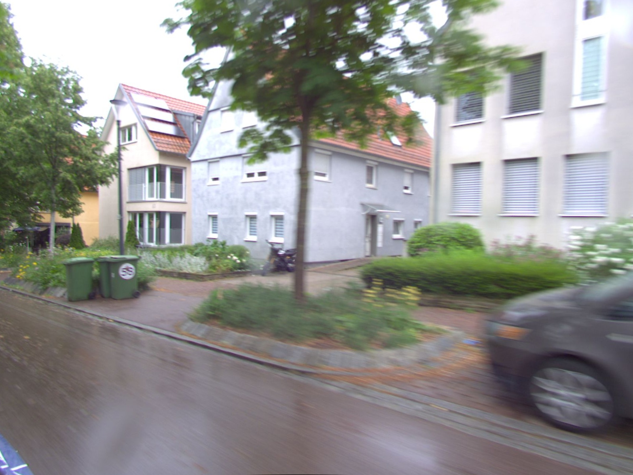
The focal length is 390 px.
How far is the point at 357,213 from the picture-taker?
61.9 ft

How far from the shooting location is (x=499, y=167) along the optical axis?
11610 mm

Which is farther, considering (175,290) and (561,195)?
(175,290)

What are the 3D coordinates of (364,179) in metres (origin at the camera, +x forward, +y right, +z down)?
(19.25, 2.33, -2.71)

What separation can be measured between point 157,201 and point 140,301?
49.3 ft

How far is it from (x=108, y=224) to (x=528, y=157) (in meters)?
26.1

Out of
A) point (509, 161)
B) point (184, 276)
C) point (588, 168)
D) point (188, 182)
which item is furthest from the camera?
point (188, 182)

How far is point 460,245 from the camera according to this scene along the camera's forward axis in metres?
10.6

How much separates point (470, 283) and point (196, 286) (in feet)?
26.5

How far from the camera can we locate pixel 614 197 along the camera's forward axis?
32.7 ft

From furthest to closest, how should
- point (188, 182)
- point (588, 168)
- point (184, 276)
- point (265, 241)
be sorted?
1. point (188, 182)
2. point (265, 241)
3. point (184, 276)
4. point (588, 168)

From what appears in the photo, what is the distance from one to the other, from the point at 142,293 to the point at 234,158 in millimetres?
9289

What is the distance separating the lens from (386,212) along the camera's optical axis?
61.9 feet

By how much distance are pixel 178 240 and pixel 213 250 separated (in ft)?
29.2

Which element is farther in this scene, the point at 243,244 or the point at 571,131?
the point at 243,244

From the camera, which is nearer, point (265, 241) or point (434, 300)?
point (434, 300)

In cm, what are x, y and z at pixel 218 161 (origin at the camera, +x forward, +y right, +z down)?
(1946, -487, -367)

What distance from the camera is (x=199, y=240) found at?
20.5 meters

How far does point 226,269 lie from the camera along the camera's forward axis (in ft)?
46.8

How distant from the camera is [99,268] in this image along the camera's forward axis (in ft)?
33.6

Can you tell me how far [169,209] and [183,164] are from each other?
2.88 meters

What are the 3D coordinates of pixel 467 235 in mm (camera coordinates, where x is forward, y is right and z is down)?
(10721, 4006, -54)

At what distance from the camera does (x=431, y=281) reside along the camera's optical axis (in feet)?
27.6
